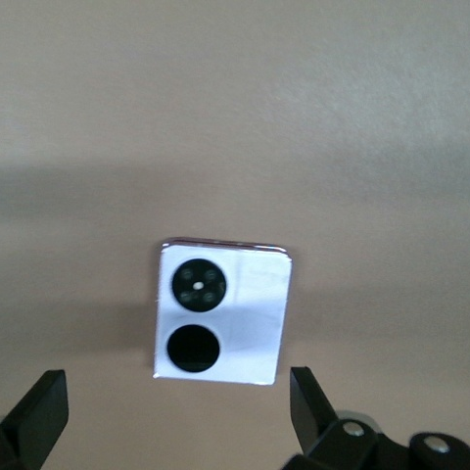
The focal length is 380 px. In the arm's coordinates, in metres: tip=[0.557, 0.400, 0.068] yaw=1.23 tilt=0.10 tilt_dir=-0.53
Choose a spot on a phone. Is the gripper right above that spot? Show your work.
Phone: at (223, 311)
Where the gripper would land: (185, 324)
Offset right in the image ~ 0.021 m
Offset up in the image ~ 0.006 m
Image right, in the arm's axes = (cos(yaw), sin(yaw)) = (cos(1.23), sin(1.23)) = (0.334, 0.942)
Image up, in the arm's axes = (-sin(yaw), cos(yaw)) = (-0.942, 0.334)
Move = offset right * image right + offset up * image up = 0.021 * (0.334, 0.942) + 0.006 * (-0.942, 0.334) = (0.001, 0.022) m
Target = tip + move = (0.557, 0.400) + (0.001, 0.022) = (0.558, 0.422) m
Length of the move = sqrt(0.001**2 + 0.022**2) = 0.022 m
Lined up (within 0.02 m)? 0.022 >= 0.02, so no
